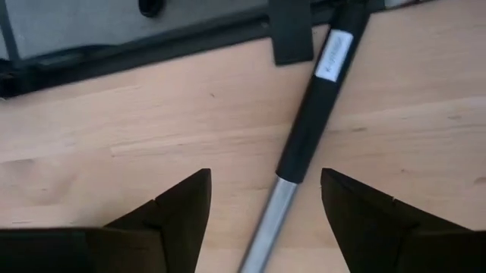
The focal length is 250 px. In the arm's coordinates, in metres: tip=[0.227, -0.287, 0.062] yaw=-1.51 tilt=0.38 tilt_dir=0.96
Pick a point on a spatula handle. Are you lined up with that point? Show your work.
Spatula handle: pixel (307, 129)
Where the gripper would land: (285, 158)
Gap right in the picture ≈ 0.013 m
Gap up in the picture ≈ 0.019 m
Picture right, in the arm's axes = (cos(yaw), sin(yaw)) = (cos(-1.51), sin(-1.51)) = (0.061, -0.998)
Picture up, in the arm's axes = (-sin(yaw), cos(yaw)) = (0.998, 0.061)
Move = gap right × picture right + gap up × picture up = 0.013 × (0.061, -0.998) + 0.019 × (0.998, 0.061) = (0.020, -0.012) m
Goal = tip + move = (0.227, -0.287) + (0.020, -0.012) = (0.247, -0.299) m
Length of the move = √(0.020² + (-0.012)²) = 0.023 m
Lined up (within 0.02 m)? 0.023 ≥ 0.02, so no
